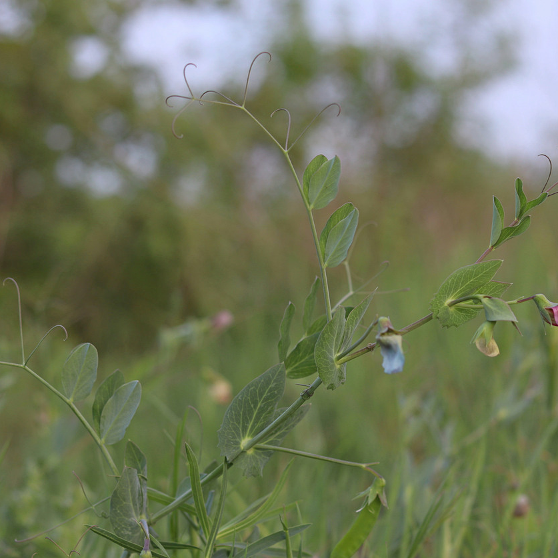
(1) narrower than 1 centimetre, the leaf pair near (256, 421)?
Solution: No
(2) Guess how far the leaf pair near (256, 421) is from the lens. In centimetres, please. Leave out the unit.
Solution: 28.9
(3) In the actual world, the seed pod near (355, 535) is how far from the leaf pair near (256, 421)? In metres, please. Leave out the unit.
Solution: 0.055
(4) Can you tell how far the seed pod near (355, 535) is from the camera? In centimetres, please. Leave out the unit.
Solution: 29.6
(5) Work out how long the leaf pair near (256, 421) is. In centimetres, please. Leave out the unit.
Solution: 3.9
